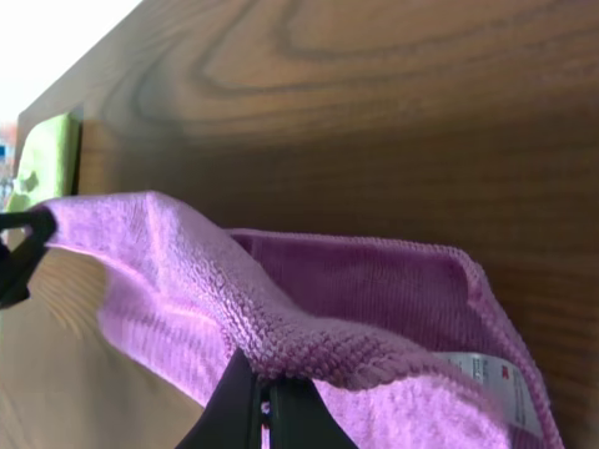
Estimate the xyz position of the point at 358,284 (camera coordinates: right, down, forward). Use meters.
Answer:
(0.025, 0.026, 0.177)

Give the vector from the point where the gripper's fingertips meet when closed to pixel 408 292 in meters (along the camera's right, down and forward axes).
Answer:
(0.052, -0.008, 0.068)

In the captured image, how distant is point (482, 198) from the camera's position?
5.96 inches

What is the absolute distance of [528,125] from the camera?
0.142 m

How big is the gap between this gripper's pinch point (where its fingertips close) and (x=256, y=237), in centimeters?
13.2

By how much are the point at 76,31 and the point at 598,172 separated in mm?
554

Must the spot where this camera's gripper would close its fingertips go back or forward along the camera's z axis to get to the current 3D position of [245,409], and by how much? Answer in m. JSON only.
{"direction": "back", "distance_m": 0.033}

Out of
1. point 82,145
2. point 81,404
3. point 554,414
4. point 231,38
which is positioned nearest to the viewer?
point 554,414

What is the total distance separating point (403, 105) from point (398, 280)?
7.3 centimetres

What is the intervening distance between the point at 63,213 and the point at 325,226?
0.173 metres

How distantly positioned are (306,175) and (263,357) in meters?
0.141

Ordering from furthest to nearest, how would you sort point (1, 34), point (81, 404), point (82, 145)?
point (1, 34) > point (82, 145) > point (81, 404)

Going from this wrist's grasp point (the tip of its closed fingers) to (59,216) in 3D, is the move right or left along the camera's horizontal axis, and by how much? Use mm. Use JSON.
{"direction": "left", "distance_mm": 147}

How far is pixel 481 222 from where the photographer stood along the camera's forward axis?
15.1 cm

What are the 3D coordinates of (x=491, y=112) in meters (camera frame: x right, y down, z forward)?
(0.068, -0.040, 0.151)

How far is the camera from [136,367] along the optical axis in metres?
0.333

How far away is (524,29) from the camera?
145mm

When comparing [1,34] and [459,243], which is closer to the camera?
[459,243]

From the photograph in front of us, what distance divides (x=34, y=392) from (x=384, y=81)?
25.65 inches

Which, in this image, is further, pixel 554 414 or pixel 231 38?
pixel 231 38

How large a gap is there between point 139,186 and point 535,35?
1.007ft

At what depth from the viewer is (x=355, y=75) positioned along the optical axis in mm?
193

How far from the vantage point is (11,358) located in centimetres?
68.6

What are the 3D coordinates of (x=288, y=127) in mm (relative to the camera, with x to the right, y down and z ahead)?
(-6, -53, 222)

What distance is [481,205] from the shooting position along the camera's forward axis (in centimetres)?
15.2

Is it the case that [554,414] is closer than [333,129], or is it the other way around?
[554,414]

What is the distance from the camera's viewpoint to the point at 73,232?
246mm
